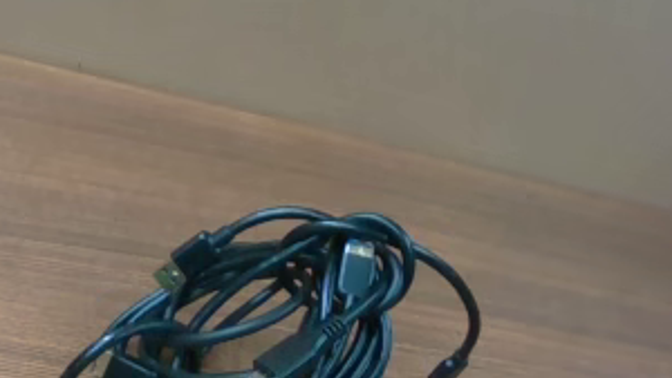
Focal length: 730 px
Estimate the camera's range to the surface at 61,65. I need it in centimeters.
57.7
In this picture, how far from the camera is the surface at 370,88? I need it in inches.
25.4
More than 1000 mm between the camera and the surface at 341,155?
No
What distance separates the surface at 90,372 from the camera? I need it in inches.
12.4
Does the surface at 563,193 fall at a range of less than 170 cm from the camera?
Yes
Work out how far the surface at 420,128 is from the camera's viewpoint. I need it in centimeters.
67.4
